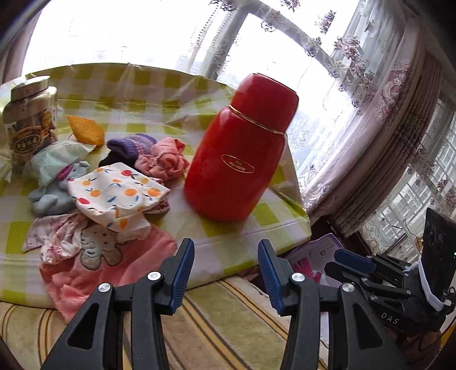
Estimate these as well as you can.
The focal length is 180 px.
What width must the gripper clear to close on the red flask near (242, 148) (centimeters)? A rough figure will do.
approx. 12 cm
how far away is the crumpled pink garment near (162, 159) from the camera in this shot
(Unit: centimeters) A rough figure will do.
approx. 28 cm
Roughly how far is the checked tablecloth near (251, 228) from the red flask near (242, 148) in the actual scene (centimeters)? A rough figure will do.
approx. 16 cm
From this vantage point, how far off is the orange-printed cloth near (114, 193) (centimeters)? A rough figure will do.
approx. 19 cm
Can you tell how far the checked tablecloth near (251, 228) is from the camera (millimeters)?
approx. 313 mm
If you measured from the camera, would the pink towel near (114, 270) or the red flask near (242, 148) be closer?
the pink towel
